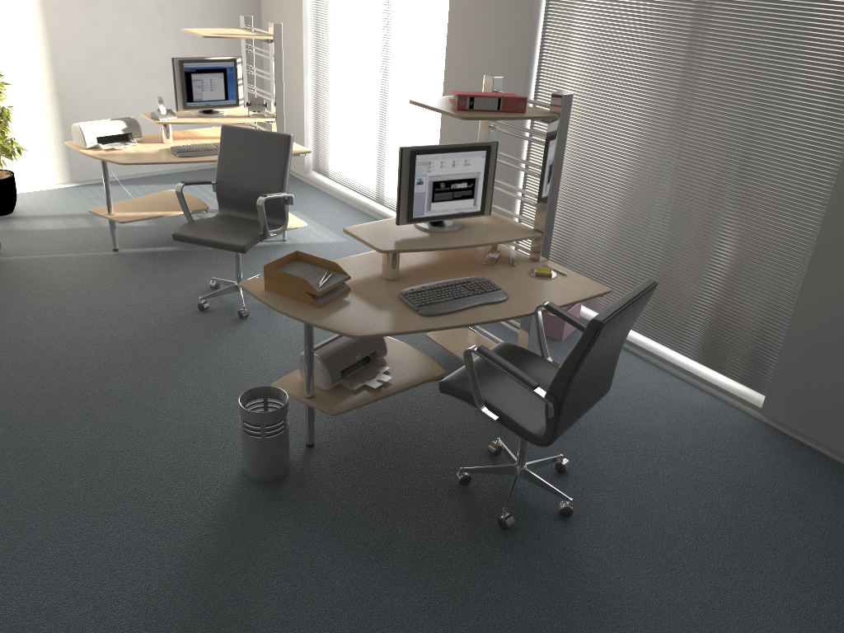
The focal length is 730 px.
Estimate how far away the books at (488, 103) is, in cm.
344.1
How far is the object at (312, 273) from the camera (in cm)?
323.2
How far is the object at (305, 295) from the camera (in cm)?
325.7
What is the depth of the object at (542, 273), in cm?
358.4
